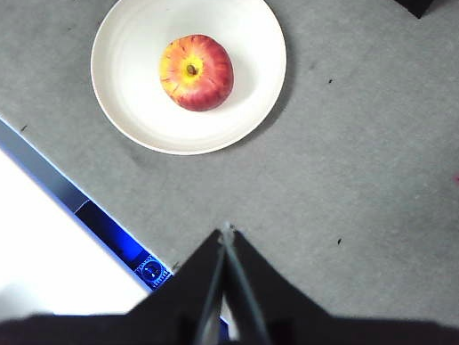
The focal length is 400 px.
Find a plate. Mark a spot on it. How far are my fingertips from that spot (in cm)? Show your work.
Where the fingertips would meet: at (230, 237), depth ≈ 13.4 cm
Plate: at (135, 32), depth ≈ 43.5 cm
Ahead = object depth − fingertip depth = 43.5 − 13.4 = 30.1 cm
Right of the fingertips ≈ -10.2 cm
Down from the fingertips ≈ -16.4 cm
Total distance = √(ahead² + right² + down²) = √(30.1² + (-10.2)² + (-16.4)²) = 35.8 cm
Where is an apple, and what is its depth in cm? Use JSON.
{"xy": [195, 71], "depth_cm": 37.2}
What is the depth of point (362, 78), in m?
0.421
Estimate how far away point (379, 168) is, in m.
0.402
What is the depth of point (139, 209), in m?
0.405
